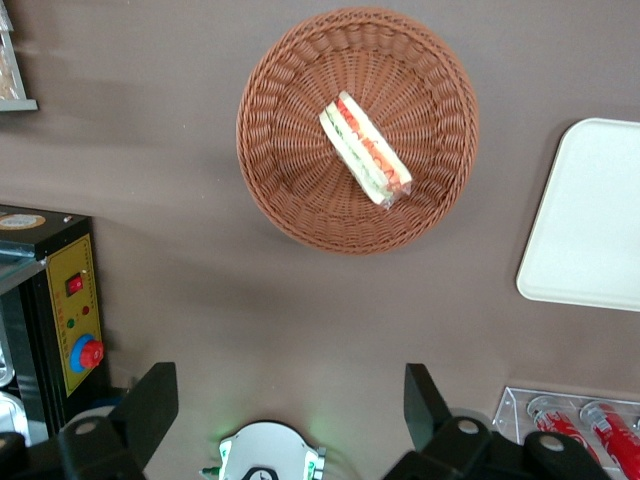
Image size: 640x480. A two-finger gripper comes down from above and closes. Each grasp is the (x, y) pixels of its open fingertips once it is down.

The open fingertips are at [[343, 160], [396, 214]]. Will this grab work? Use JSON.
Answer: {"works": false, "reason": "slips"}

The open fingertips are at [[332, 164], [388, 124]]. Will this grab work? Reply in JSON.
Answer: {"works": true}

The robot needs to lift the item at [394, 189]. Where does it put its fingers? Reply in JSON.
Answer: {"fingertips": [[352, 192], [411, 150]]}

